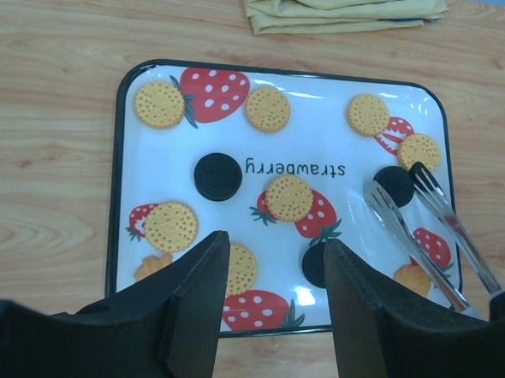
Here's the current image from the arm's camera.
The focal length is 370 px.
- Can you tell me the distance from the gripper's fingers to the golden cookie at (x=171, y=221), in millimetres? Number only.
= 221
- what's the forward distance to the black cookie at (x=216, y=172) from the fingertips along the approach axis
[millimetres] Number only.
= 170
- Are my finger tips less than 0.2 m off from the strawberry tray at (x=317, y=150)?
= No.
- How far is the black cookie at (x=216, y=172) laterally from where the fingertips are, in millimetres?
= 60 to the left
